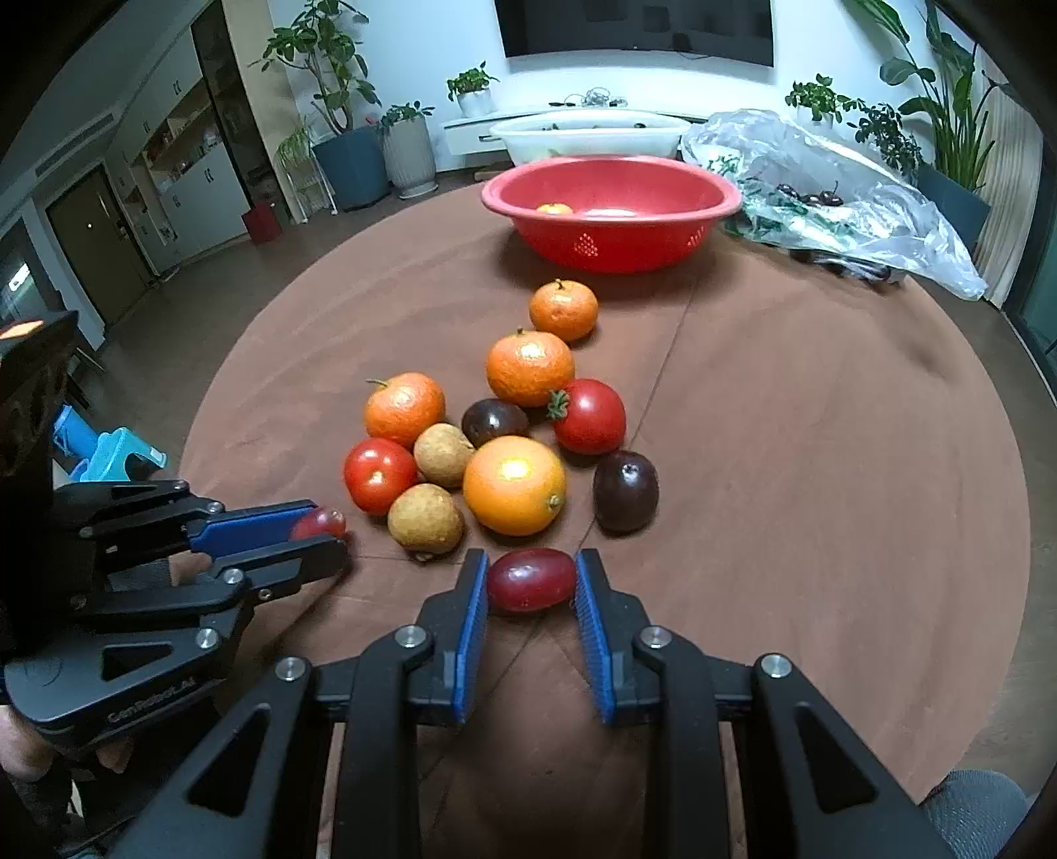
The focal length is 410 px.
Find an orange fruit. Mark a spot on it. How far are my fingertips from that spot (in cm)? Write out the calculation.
Where the fingertips would meet: at (533, 570), depth ≈ 12.9 cm
Orange fruit: at (515, 478), depth ≈ 13.5 cm
Ahead = object depth - fingertip depth = 13.5 - 12.9 = 0.6 cm
Right of the fingertips ≈ -0.6 cm
Down from the fingertips ≈ -3.0 cm
Straight-line distance = sqrt(ahead^2 + right^2 + down^2) = sqrt(0.6^2 + (-0.6)^2 + (-3.0)^2) = 3.1 cm
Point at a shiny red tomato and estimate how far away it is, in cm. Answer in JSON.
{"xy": [380, 469], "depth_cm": 15.0}
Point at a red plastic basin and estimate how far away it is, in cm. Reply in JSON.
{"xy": [662, 204], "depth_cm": 29.4}
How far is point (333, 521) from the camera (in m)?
0.15
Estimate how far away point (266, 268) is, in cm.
177.2
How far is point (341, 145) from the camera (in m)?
1.60
